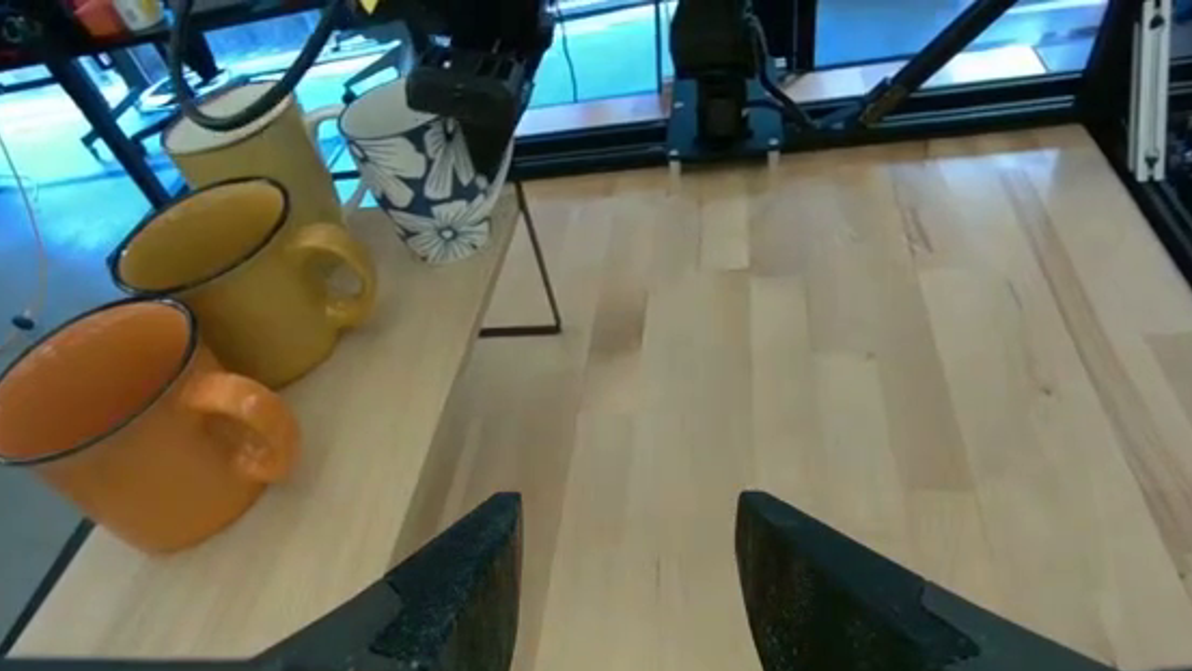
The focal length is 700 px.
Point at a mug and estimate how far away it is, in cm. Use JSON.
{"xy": [156, 434], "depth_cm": 32.3}
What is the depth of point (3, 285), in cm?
274.1
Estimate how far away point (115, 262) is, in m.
0.42
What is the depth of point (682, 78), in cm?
75.1
